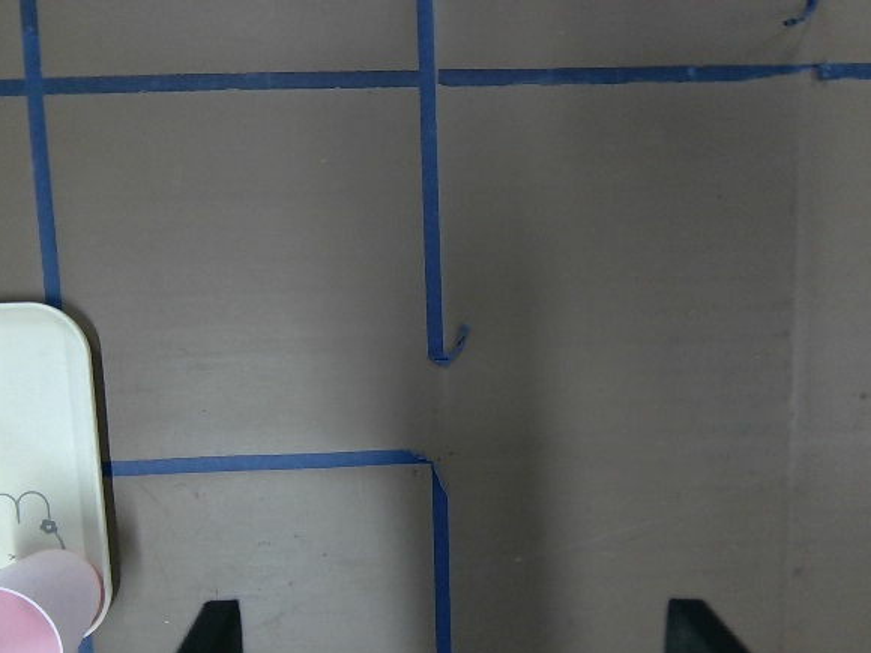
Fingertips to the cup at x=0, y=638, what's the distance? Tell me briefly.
The distance separating the cup at x=0, y=638 from the fingertips is 39.5 centimeters.
